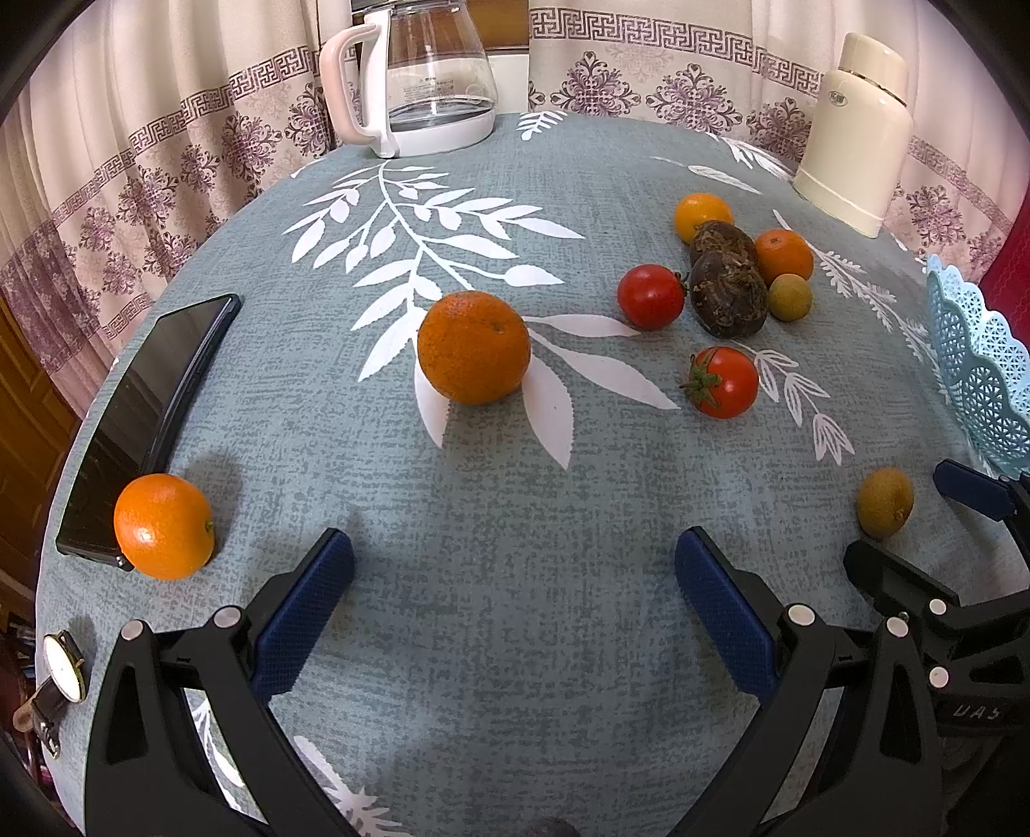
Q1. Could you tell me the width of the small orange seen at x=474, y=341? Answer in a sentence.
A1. The small orange seen at x=474, y=341 measures 3.8 cm across.

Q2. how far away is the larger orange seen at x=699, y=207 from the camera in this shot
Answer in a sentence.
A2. The distance between the lens and the larger orange seen at x=699, y=207 is 18.8 cm.

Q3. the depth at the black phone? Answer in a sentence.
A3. In this image, the depth of the black phone is roughly 16.5 cm.

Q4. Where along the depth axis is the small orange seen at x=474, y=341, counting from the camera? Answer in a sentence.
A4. The small orange seen at x=474, y=341 appears at a camera distance of 12.3 cm.

